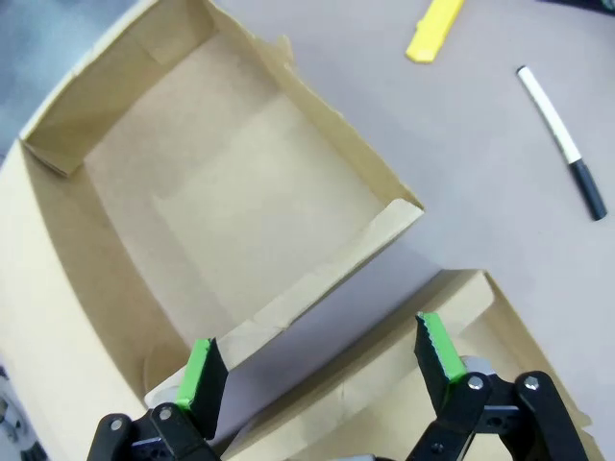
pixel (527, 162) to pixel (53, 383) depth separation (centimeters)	5.1
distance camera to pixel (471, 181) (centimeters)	23.7
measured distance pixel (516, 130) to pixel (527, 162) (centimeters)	2.8
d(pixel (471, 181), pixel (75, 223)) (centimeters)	29.8
